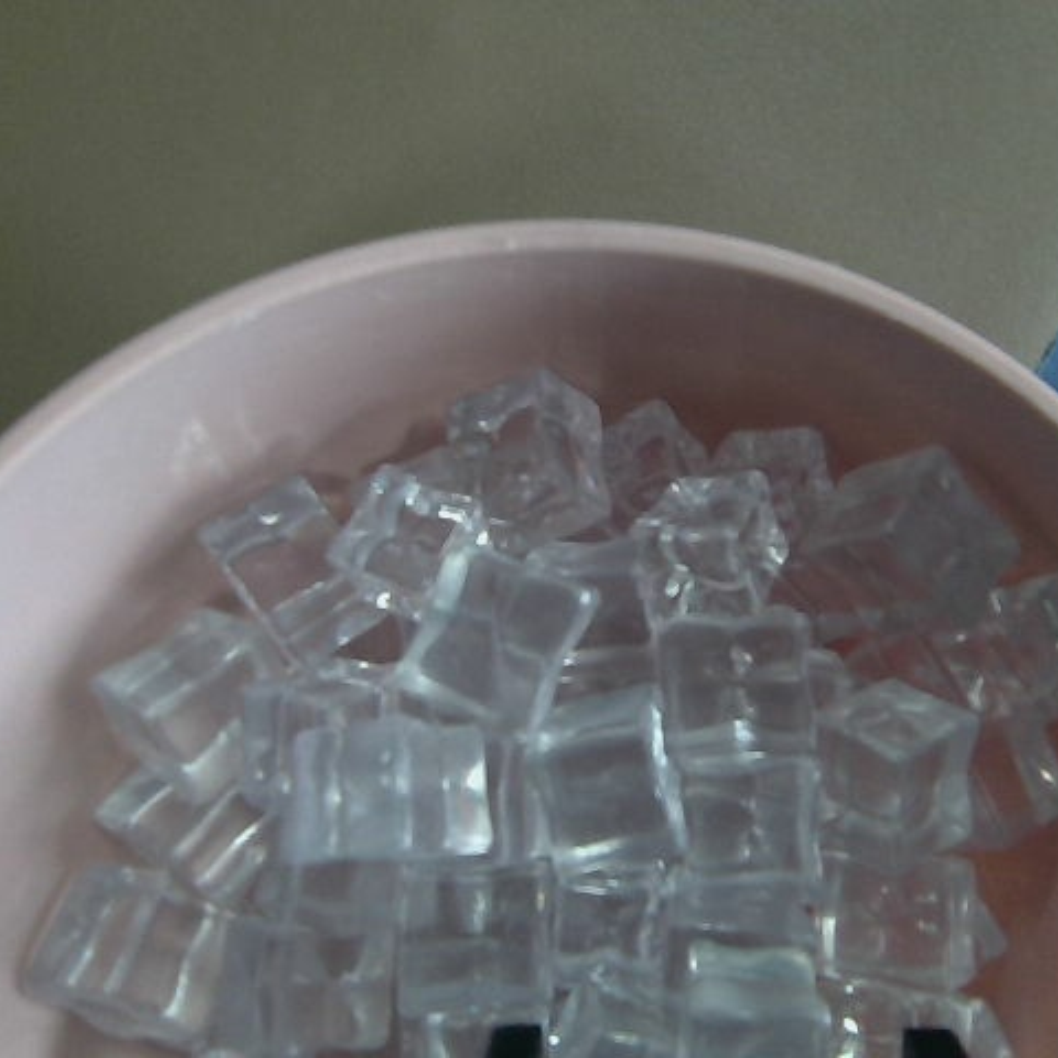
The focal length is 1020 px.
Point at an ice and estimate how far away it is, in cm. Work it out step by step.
Pixel: (170, 699)
Endpoints: (132, 751), (275, 660)
Size in the image = √((275 − 132)² + (751 − 660)²) = 169 px
Physical size ≈ 2.8 cm
Distance = focal length × physical size ÷ size in the image = 1020 × 2.8 ÷ 169 = 16.9 cm
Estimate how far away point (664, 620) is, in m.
0.165
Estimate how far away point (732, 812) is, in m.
0.164
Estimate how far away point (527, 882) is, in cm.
16.8
